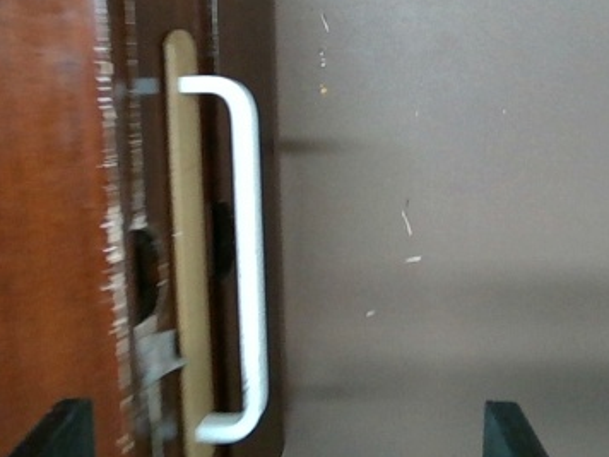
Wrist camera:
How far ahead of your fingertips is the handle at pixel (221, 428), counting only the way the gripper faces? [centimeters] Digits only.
12.0

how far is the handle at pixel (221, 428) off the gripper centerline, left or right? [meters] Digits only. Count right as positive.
-0.038

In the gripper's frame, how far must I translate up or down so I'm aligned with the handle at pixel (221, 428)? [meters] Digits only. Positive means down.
0.063

